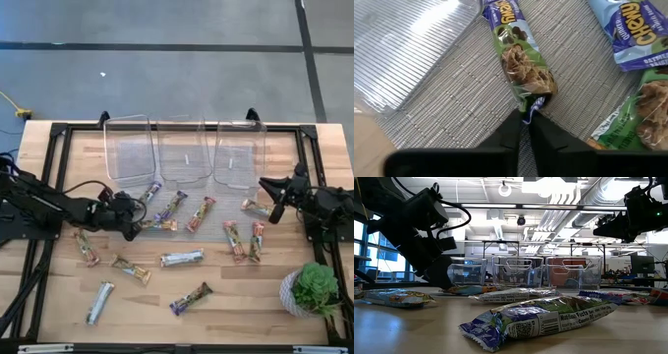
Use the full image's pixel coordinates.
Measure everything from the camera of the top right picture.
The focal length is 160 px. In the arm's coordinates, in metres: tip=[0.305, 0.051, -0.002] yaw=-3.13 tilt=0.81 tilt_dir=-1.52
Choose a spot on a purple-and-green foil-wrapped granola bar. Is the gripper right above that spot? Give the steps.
Purple-and-green foil-wrapped granola bar: pixel (520, 58)
Going straight down, the gripper lands at: (526, 118)
Offset right in the image: about -0.004 m
Offset up in the image: about 0.030 m
Image right, in the arm's axes = (cos(yaw), sin(yaw)) = (cos(-3.13), sin(-3.13)) = (-1.000, -0.012)
Image up, in the arm's axes = (-sin(yaw), cos(yaw)) = (0.012, -1.000)
Move = offset right * image right + offset up * image up = -0.004 * (-1.000, -0.012) + 0.030 * (0.012, -1.000) = (0.004, -0.030) m
New position = tip + move = (0.305, 0.051) + (0.004, -0.030) = (0.309, 0.021) m
Distance to move = sqrt(0.004^2 + (-0.030)^2) = 0.030 m
Lined up (within 0.02 m)? 0.030 >= 0.02, so no
